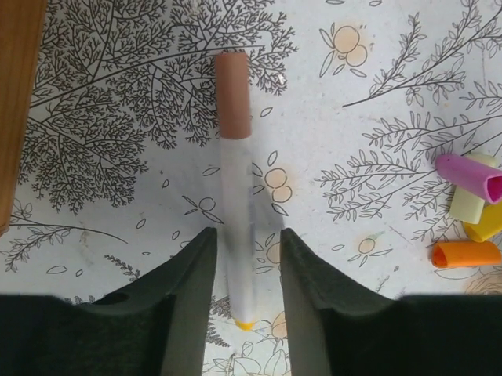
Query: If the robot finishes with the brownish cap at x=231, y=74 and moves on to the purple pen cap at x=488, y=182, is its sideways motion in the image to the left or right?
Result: Right.
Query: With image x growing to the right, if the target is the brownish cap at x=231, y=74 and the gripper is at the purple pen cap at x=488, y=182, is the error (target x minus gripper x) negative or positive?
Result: Negative.
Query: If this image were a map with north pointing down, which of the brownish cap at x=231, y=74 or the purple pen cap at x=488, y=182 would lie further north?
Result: The purple pen cap.
